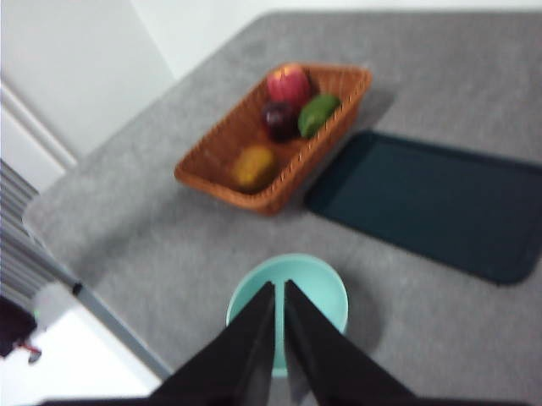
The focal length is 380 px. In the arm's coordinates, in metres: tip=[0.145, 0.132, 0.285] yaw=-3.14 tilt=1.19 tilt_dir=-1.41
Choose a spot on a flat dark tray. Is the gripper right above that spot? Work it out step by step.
Flat dark tray: at (427, 203)
Spot straight below the gripper: below the picture
Error right in the picture ~ 0.089 m
Error up in the picture ~ 0.255 m
Picture right, in the arm's axes = (cos(yaw), sin(yaw)) = (cos(-3.14), sin(-3.14)) = (-1.000, -0.002)
Picture up, in the arm's axes = (-sin(yaw), cos(yaw)) = (0.002, -1.000)
Move = error right * picture right + error up * picture up = 0.089 * (-1.000, -0.002) + 0.255 * (0.002, -1.000) = (-0.088, -0.255) m
New position = tip + move = (0.145, 0.132) + (-0.088, -0.255) = (0.057, -0.123) m
Length of the move = sqrt((-0.088)**2 + (-0.255)**2) = 0.270 m
Lined up (within 0.02 m)? 0.270 >= 0.02, so no
